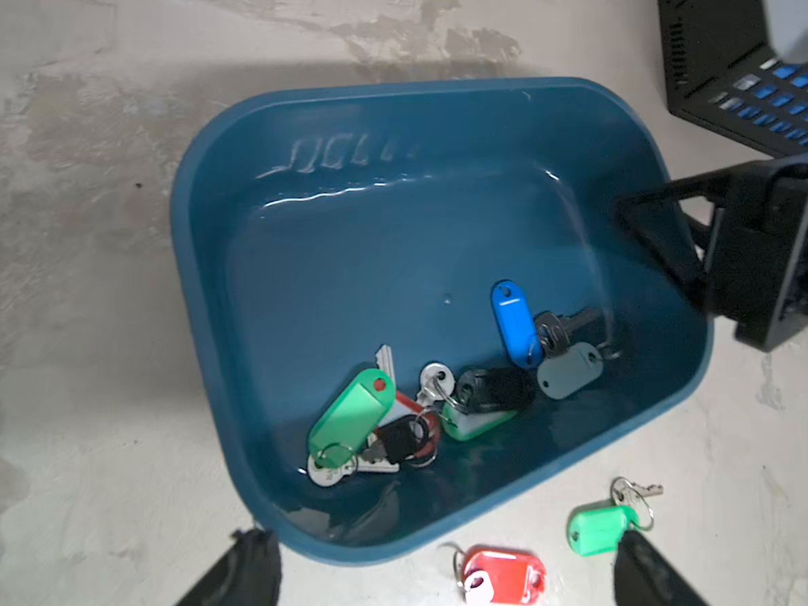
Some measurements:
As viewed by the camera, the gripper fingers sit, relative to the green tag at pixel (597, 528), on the left.
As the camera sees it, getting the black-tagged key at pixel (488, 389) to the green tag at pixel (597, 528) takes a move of 0.063 m right, 0.077 m down and 0.017 m forward.
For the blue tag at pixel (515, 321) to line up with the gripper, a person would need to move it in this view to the left.
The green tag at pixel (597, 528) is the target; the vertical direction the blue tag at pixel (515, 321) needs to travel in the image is down.
